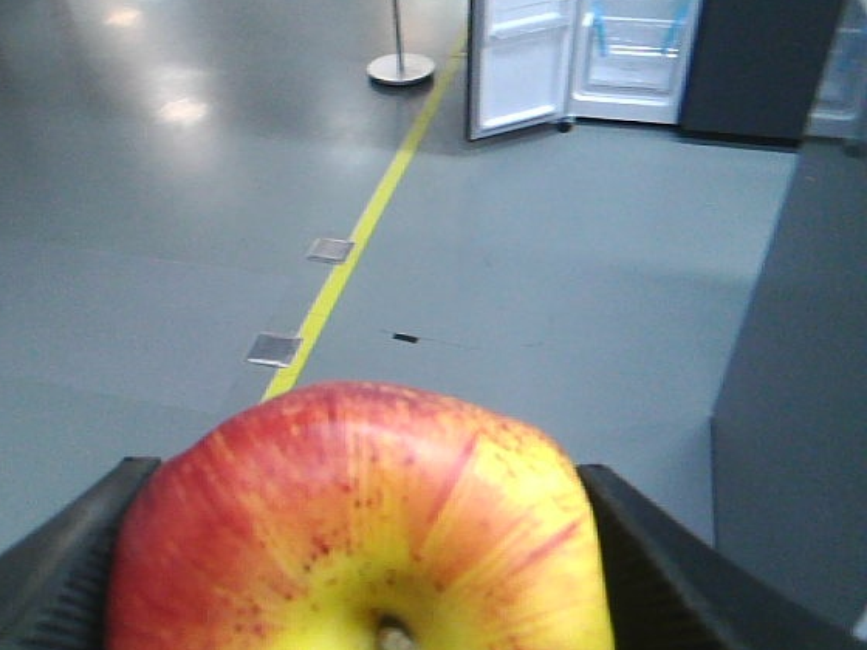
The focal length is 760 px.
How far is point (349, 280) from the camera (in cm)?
212.1
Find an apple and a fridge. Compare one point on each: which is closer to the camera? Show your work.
Apple: pixel (366, 550), depth ~ 9.3 cm
Fridge: pixel (562, 48), depth ~ 248.1 cm
Comparison: 9.3 < 248.1
Answer: apple
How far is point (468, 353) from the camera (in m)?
1.870
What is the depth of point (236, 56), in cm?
343.0
